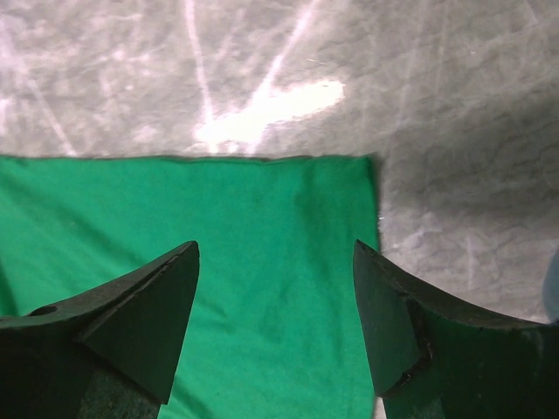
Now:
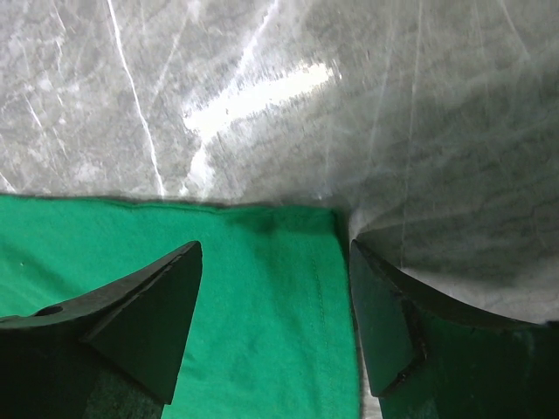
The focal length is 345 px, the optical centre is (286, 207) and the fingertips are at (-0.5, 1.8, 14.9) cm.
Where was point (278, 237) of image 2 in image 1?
[317, 185]
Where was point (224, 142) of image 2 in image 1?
[274, 102]
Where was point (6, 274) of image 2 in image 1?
[57, 233]
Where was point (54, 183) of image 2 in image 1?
[114, 145]
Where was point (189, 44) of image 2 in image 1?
[252, 16]
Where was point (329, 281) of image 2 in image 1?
[360, 227]
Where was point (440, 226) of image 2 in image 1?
[459, 171]
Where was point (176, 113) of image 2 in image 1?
[235, 76]
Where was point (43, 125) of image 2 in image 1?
[112, 91]
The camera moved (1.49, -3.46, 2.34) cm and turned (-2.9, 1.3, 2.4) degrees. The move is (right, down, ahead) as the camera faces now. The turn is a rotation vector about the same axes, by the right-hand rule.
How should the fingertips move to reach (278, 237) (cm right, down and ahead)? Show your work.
In image 1: (317, 185)
Lens distortion: small
Without the rotation = (317, 185) rotated by (2.9, -1.3, -2.4) degrees = (308, 166)
Disparity in y = 166 - 237 = -71 px
Pixels from centre = 166 - 207 = -41 px
Depth = (focal length * move down - pixels from centre * move ahead) / disparity = (345 * (-3.46) - (-41) * 2.34) / (-71) = (-1193.7 - (-95.94)) / (-71) = -1097.76 / (-71) = 15.5 cm
Right of the camera = (x - centre x) * depth / focal length = (278 - 286) * 15.5 / 345 = -0.4 cm
Down from the camera = (y - centre y) * depth / focal length = (237 - 207) * 15.5 / 345 = 1.3 cm
Offset = (right, down, depth) - fingertips = (-0.4, 1.3, 15.5) - (-0.5, 1.8, 14.9) = (0.1, -0.5, 0.6) cm
Would the fingertips close on that exact spot? maybe
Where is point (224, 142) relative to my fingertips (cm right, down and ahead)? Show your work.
In image 1: (274, 102)
Lens distortion: small
Without the rotation = (274, 102) rotated by (2.9, -1.3, -2.4) degrees = (261, 83)
Disparity in y = 83 - 142 = -59 px
Pixels from centre = 83 - 207 = -124 px
Depth = (focal length * move down - pixels from centre * move ahead) / disparity = (345 * (-3.46) - (-124) * 2.34) / (-59) = (-1193.7 - (-290.16)) / (-59) = -903.54 / (-59) = 15.3 cm
Right of the camera = (x - centre x) * depth / focal length = (224 - 286) * 15.3 / 345 = -2.7 cm
Down from the camera = (y - centre y) * depth / focal length = (142 - 207) * 15.3 / 345 = -2.9 cm
Offset = (right, down, depth) - fingertips = (-2.7, -2.9, 15.3) - (-0.5, 1.8, 14.9) = (-2.2, -4.7, 0.4) cm
Would the fingertips close on that exact spot? no
